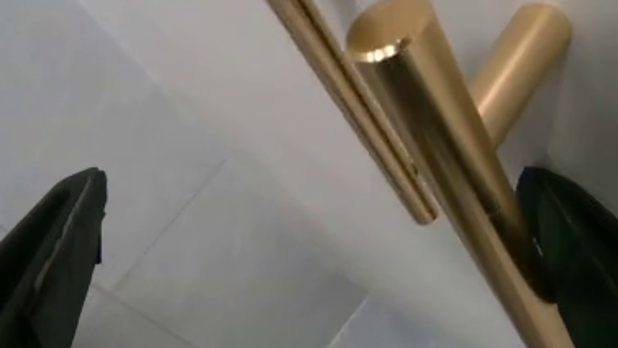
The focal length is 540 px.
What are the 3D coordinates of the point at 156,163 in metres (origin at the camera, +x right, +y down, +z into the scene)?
(-0.166, -0.012, 0.575)

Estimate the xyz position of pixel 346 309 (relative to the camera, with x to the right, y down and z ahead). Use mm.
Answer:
(56, 209, 825)

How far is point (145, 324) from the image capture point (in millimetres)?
630

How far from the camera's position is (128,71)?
52.8 centimetres

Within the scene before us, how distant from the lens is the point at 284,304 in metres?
0.749

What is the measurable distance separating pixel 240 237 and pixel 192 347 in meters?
0.158

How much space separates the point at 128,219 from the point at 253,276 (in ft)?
0.649

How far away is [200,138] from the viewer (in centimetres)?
59.8

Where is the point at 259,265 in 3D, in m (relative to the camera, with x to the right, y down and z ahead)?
(-0.066, 0.120, 0.702)

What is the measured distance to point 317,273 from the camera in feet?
2.519

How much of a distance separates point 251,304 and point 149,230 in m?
0.194

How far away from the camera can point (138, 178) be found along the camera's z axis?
56.7 cm

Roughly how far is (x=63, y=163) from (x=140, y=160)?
79mm

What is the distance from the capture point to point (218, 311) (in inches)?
26.99

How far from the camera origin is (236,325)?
0.710 metres

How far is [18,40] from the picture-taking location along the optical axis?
0.461m

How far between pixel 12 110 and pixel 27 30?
74 millimetres

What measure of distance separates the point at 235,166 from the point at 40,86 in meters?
0.228
